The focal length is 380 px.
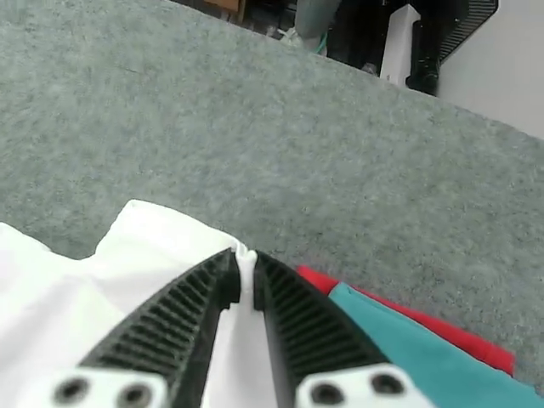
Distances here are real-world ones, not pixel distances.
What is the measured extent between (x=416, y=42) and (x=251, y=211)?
3.002ft

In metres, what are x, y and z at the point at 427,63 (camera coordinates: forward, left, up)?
(0.981, -0.403, 0.347)

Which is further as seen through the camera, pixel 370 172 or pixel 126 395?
pixel 370 172

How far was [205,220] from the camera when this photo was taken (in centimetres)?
29.6

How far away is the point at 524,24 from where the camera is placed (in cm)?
74.7

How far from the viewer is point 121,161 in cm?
29.7

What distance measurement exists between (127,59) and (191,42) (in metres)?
0.055

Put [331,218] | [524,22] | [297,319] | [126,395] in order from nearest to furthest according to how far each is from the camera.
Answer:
[126,395]
[297,319]
[331,218]
[524,22]

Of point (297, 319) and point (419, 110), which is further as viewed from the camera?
point (419, 110)

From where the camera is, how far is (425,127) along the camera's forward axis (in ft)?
1.137

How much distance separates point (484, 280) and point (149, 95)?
0.314 meters

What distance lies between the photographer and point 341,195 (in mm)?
318

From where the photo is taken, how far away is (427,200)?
0.329 meters

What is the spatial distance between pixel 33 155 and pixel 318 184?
0.716 feet

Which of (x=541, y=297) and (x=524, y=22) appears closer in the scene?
(x=541, y=297)

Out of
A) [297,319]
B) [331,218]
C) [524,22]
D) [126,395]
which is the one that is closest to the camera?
[126,395]

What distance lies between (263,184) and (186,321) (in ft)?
0.722

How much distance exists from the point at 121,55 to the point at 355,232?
24.1cm

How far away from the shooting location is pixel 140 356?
3.28 inches

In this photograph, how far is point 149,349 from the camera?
8.5 cm

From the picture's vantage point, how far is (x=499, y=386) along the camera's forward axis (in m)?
0.242

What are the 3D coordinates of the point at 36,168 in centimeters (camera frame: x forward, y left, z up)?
(28.6, 17.0, 2.4)

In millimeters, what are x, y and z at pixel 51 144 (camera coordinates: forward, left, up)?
(293, 163, 43)
